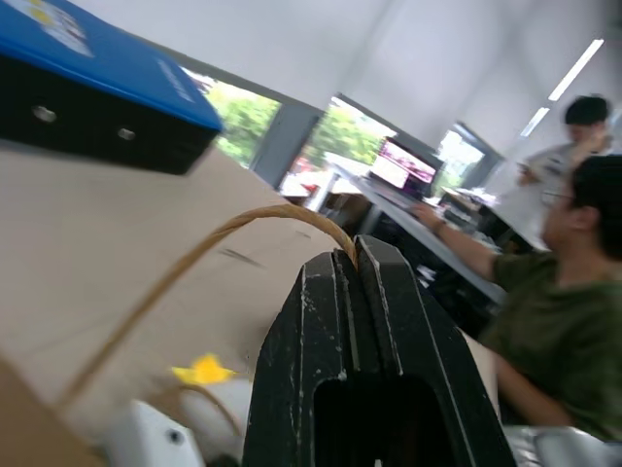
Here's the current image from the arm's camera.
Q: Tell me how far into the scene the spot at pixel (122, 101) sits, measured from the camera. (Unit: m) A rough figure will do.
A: Approx. 0.41 m
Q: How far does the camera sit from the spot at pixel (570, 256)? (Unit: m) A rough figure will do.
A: Approx. 0.85 m
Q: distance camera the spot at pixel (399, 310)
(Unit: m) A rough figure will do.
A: Approx. 0.07 m
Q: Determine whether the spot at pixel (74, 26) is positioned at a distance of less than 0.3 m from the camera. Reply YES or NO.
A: NO
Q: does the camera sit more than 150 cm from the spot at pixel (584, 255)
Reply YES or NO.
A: NO
